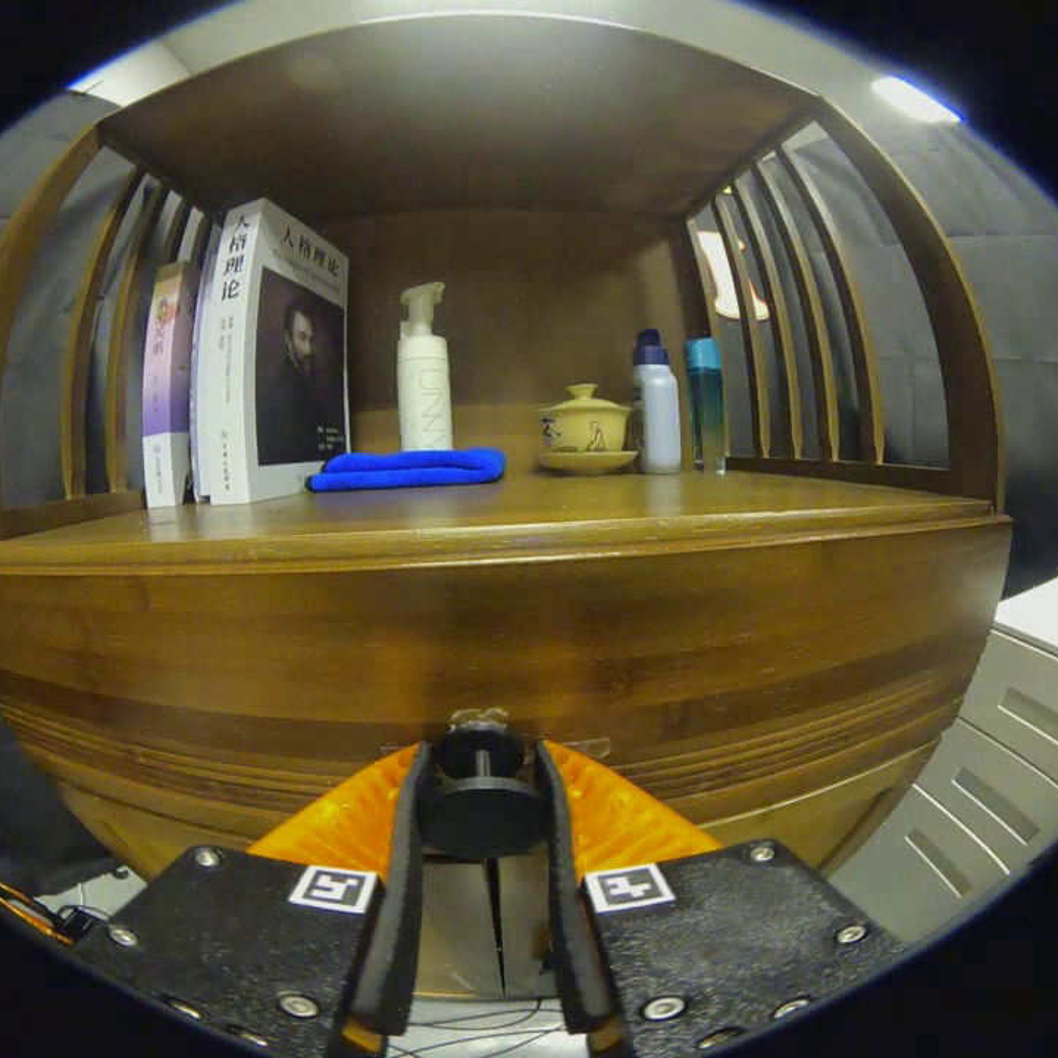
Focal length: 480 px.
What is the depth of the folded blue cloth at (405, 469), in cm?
35.4
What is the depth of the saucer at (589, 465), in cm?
39.1
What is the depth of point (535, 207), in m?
0.413
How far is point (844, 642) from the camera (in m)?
0.141
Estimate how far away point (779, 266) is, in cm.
29.2
